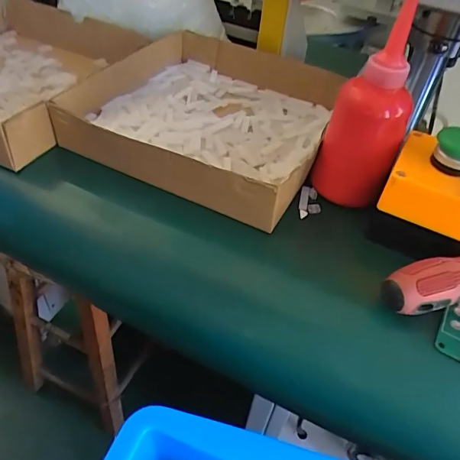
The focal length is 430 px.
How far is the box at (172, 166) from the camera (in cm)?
43.8
